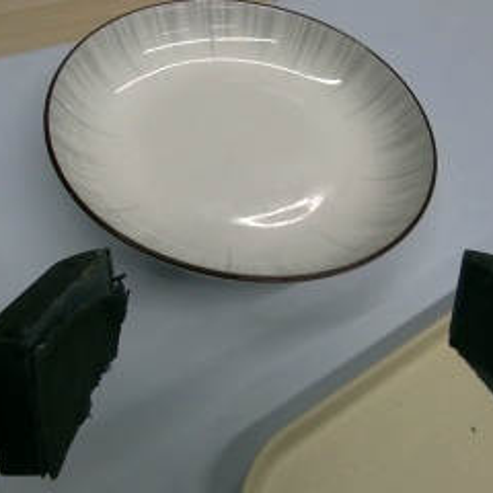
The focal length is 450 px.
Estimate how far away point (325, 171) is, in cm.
24.6
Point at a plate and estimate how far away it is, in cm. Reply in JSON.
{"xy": [243, 134], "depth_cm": 25.0}
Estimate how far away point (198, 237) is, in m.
0.212
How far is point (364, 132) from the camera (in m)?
0.248
